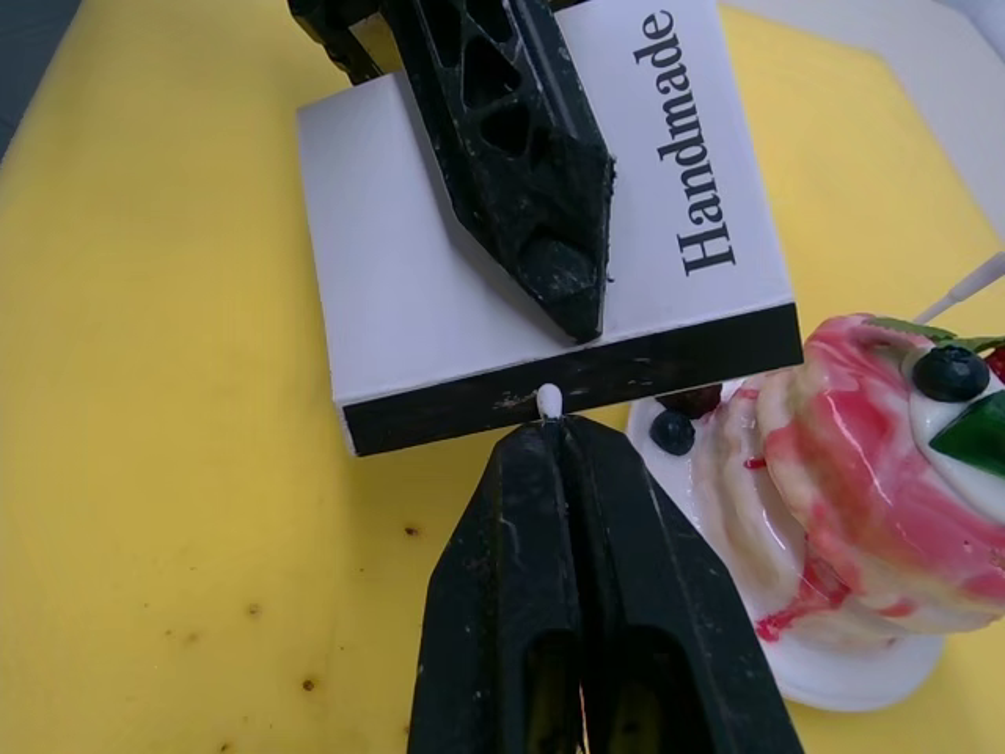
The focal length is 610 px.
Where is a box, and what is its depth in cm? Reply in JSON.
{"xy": [442, 352], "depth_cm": 11.2}
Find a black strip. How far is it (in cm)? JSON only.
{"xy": [759, 341], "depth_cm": 10.4}
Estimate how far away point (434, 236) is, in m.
0.115
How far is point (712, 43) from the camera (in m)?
0.107
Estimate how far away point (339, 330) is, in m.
0.117
